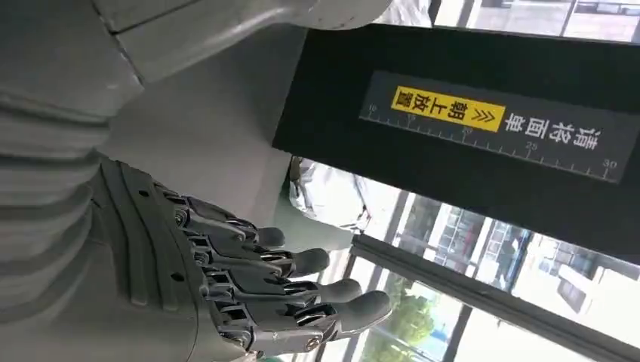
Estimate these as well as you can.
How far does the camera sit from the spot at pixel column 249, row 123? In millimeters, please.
approximately 316 mm

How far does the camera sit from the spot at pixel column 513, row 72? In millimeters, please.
approximately 252 mm

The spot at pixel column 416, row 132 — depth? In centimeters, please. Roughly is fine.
approximately 28 cm

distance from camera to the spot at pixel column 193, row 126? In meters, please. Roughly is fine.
approximately 0.26 m

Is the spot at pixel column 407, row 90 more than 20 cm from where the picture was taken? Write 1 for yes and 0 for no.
1

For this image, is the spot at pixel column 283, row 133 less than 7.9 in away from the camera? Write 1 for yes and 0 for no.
0

